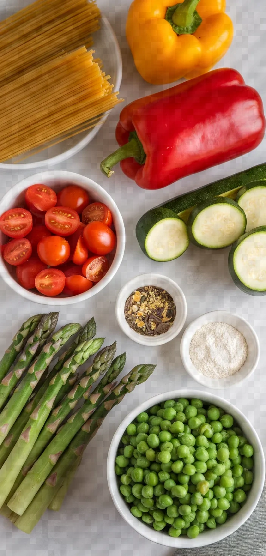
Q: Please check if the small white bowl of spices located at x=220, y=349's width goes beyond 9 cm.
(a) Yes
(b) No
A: b
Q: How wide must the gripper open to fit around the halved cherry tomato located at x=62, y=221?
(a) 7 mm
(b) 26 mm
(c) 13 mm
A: b
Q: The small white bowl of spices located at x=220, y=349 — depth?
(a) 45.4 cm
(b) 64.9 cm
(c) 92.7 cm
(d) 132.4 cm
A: a
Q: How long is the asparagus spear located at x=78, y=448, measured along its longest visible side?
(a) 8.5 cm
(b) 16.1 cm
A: b
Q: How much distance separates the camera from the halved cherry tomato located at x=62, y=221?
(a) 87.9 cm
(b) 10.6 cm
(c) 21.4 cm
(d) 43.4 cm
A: d
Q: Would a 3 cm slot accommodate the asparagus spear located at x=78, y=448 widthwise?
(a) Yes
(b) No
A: a
